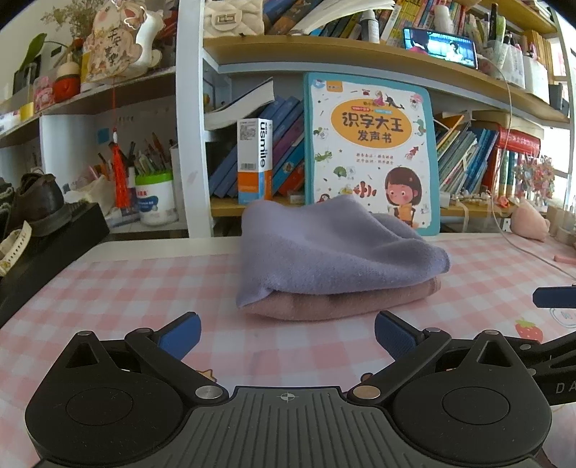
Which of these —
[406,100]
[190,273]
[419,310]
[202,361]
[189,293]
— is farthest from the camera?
[406,100]

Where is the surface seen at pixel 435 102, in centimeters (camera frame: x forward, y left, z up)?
(53.5, -37.3, 37.1)

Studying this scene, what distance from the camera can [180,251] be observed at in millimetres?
376

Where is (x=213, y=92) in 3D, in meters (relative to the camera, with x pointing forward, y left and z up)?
(0.564, 0.185, 0.383)

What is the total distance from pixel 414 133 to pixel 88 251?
0.617 meters

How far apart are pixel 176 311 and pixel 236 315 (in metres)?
0.062

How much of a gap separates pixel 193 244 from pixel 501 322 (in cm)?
42.3

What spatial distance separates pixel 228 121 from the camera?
0.401 m

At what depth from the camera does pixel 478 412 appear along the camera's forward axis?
43 millimetres

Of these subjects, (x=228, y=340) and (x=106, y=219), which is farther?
(x=106, y=219)

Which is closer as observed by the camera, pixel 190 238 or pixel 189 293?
pixel 189 293

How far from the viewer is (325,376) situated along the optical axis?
0.174 m

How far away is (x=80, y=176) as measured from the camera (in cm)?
53.2

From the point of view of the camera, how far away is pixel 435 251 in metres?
0.212

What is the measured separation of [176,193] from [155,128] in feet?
0.968

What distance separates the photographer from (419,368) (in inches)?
2.68

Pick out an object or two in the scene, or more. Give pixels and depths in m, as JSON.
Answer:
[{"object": "folded pink cloth", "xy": [342, 300], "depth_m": 0.224}, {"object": "folded lilac cloth", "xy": [324, 252], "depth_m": 0.218}, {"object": "big picture book", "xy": [370, 151], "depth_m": 0.411}]

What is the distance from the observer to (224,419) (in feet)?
0.164
